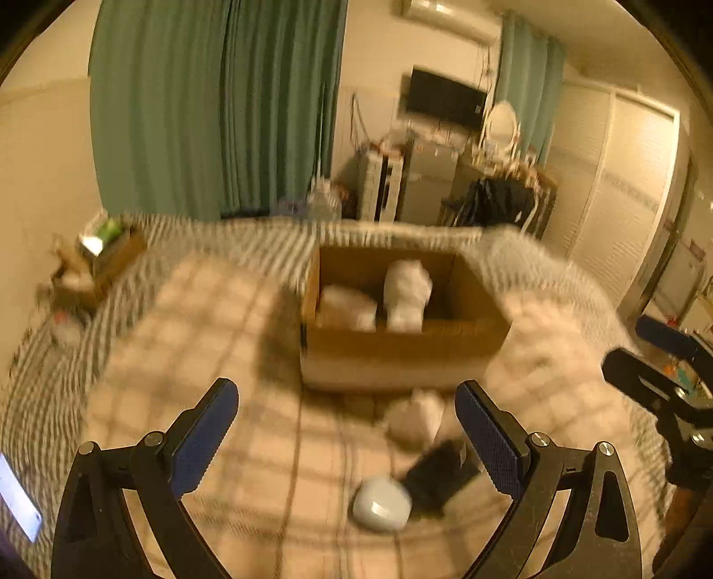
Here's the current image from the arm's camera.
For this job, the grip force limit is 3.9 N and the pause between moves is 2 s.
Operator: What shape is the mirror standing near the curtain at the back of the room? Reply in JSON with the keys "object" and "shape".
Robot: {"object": "mirror", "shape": "oval"}
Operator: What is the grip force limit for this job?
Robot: The grip force limit is 3.9 N.
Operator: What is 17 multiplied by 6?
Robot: 17 multiplied by 6 is 102.
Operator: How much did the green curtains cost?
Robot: The photo can't show what the curtains cost, so I can't tell.
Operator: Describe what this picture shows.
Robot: A gripper reaches over a bed with a checked cover, where an open box holds pale bundled items and a few small things lie in front of it, with curtains, a wall-mounted screen and furniture behind.
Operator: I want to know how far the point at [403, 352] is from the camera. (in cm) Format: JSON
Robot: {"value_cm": 25.3}
